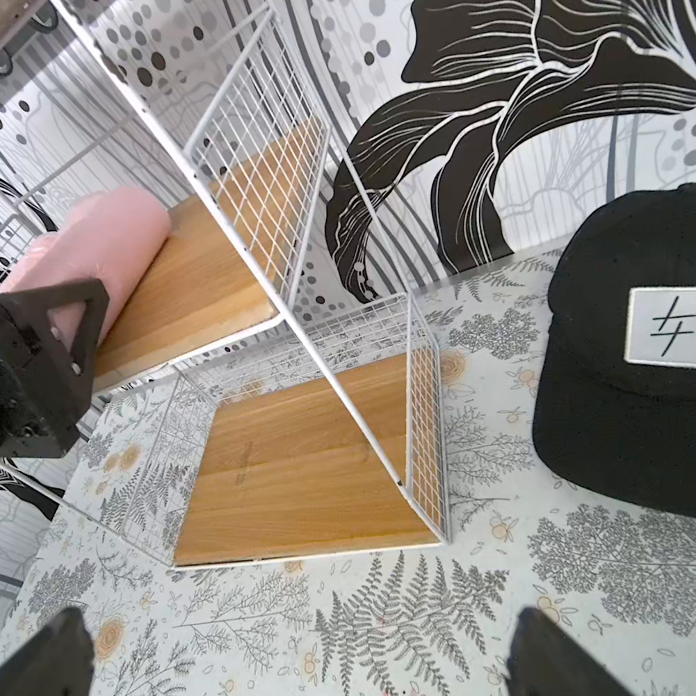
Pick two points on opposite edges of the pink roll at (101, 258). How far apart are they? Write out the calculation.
Physical span: about 6.2 cm
Opposite edges: (58, 232), (138, 282)
Span in pixels = sqrt((138 - 58)^2 + (282 - 232)^2) = 94 px
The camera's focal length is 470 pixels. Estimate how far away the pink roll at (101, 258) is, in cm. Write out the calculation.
Depth = focal length * physical span / span in pixels = 470 * 6.2 / 94 = 31.0 cm
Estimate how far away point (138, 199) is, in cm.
35.3
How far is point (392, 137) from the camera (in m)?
0.473
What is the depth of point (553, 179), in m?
0.477
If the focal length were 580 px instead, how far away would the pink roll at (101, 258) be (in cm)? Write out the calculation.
Depth = focal length * physical span / span in pixels = 580 * 6.2 / 94 = 38.3 cm
